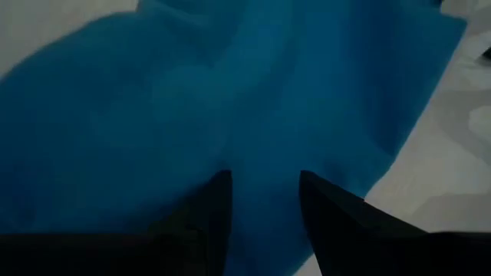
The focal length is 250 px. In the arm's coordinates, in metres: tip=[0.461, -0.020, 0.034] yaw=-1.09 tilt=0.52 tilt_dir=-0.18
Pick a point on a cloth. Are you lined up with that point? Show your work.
Cloth: pixel (229, 91)
Where the gripper would land: (257, 180)
Gap right in the picture ≈ -0.016 m
Gap up in the picture ≈ 0.043 m
Picture right, in the arm's axes = (cos(yaw), sin(yaw)) = (cos(-1.09), sin(-1.09)) = (0.462, -0.887)
Picture up, in the arm's axes = (-sin(yaw), cos(yaw)) = (0.887, 0.462)
Move = gap right × picture right + gap up × picture up = -0.016 × (0.462, -0.887) + 0.043 × (0.887, 0.462) = (0.031, 0.034) m
Target = tip + move = (0.461, -0.020) + (0.031, 0.034) = (0.492, 0.014) m
Distance to move = √(0.031² + 0.034²) = 0.046 m
Lined up (within 0.02 m)? 0.046 ≥ 0.02, so no
